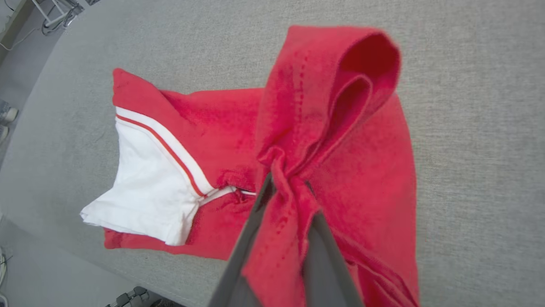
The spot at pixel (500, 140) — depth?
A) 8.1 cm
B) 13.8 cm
B)
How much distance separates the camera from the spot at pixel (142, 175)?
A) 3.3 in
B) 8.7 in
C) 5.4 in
B)
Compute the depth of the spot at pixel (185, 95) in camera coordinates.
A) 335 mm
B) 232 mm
B)
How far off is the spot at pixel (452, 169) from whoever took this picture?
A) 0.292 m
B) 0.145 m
B)
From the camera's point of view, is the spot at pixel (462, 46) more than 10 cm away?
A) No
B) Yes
B)
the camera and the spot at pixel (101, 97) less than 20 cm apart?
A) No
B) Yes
A)
